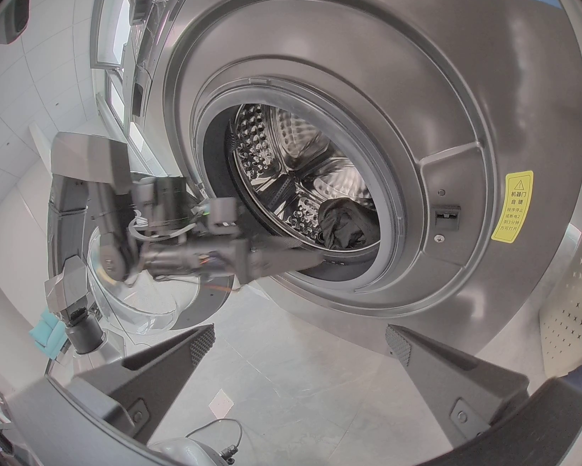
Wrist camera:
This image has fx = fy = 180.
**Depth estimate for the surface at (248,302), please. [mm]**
806 mm.

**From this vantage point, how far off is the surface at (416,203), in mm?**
122 mm.

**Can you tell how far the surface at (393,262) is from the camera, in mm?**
174 mm.

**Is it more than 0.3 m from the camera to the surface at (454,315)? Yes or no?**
No.

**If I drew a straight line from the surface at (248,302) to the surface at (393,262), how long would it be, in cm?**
75.8 cm.

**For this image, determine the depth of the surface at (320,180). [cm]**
55.8 cm.

